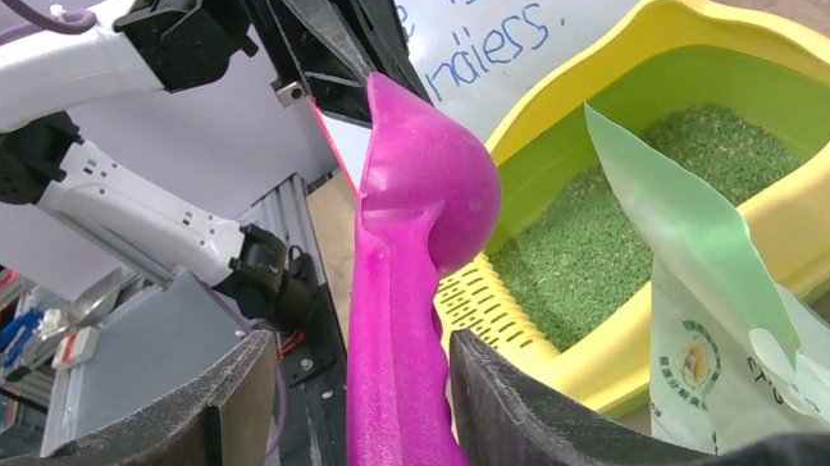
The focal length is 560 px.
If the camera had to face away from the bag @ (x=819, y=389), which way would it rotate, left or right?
left

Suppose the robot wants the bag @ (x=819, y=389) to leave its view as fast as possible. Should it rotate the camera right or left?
left

